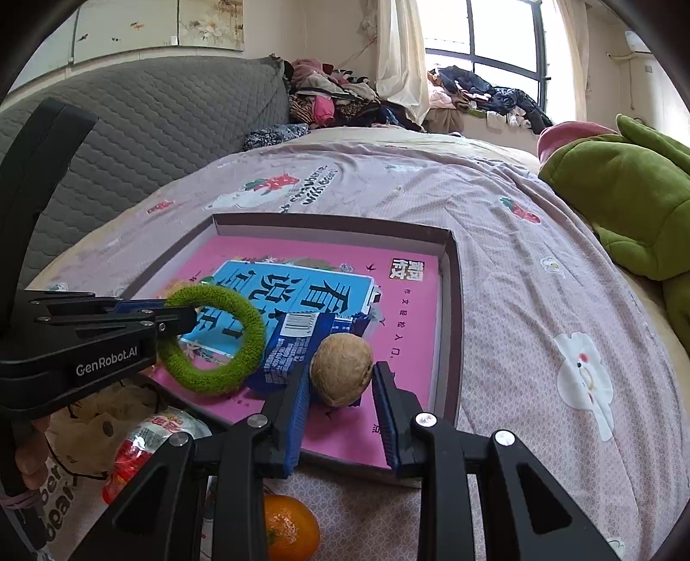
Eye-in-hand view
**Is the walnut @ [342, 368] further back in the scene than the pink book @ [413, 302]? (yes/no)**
No

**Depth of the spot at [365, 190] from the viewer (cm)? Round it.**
40 cm

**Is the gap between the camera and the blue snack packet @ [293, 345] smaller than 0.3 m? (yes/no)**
Yes

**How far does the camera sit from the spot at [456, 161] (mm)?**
536 mm

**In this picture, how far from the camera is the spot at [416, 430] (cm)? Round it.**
7 cm

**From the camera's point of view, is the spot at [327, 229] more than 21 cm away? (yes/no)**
Yes

